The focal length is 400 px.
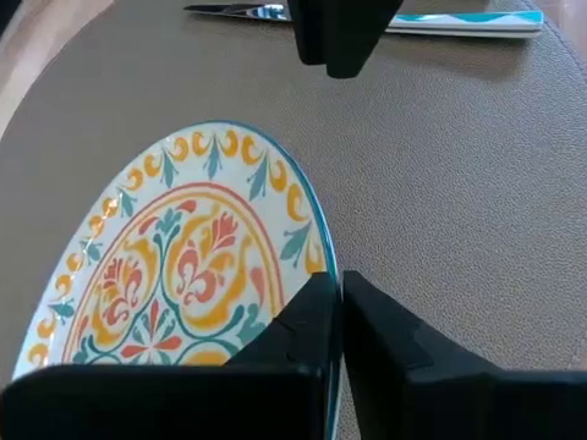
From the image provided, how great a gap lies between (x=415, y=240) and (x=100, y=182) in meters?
0.205

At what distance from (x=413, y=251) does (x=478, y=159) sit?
2.50 inches

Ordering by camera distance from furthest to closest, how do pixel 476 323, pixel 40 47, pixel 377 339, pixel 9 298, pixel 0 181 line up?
pixel 40 47 > pixel 0 181 > pixel 9 298 > pixel 476 323 > pixel 377 339

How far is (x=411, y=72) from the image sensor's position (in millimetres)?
244

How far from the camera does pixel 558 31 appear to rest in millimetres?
234

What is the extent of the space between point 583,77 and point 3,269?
37.4 cm

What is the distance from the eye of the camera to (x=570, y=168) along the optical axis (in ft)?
0.661

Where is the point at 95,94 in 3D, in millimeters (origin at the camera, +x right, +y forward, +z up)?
(-148, 299, 94)

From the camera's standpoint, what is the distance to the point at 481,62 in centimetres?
23.6

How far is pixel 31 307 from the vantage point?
243 mm

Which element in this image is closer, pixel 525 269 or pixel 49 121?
pixel 525 269

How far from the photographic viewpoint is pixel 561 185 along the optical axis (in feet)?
0.653

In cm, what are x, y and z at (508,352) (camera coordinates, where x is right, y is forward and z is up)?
(9.8, 17.7, -6.1)

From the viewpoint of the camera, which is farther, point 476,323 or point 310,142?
point 310,142

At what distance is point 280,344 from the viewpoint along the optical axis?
0.065 m

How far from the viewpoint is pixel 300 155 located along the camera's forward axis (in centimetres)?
23.9

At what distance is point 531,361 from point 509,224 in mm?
66
